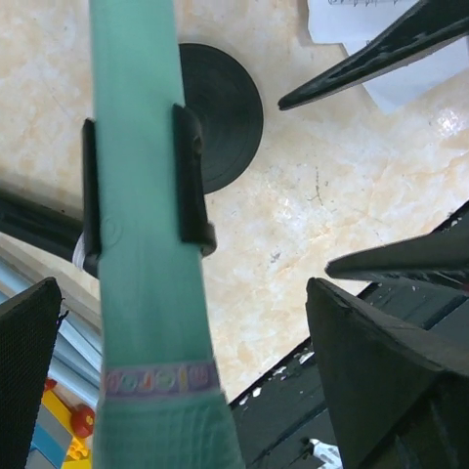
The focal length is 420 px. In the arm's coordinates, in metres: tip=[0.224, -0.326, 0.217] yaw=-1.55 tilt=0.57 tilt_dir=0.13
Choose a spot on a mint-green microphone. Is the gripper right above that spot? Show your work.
Mint-green microphone: pixel (163, 414)
Where the gripper would land: (183, 289)
Error right in the picture ≈ -0.002 m
Error up in the picture ≈ -0.016 m
Picture right, in the arm's axes = (cos(yaw), sin(yaw)) = (cos(-1.55), sin(-1.55)) = (0.021, -1.000)
Picture up, in the arm's axes = (-sin(yaw), cos(yaw)) = (1.000, 0.021)
Move = error right × picture right + error up × picture up = -0.002 × (0.021, -1.000) + (-0.016) × (1.000, 0.021) = (-0.016, 0.002) m
Target = tip + move = (0.224, -0.326) + (-0.016, 0.002) = (0.208, -0.324) m
Distance to move = √((-0.016)² + 0.002²) = 0.016 m
Lined up (within 0.02 m)? 0.016 < 0.02, so yes
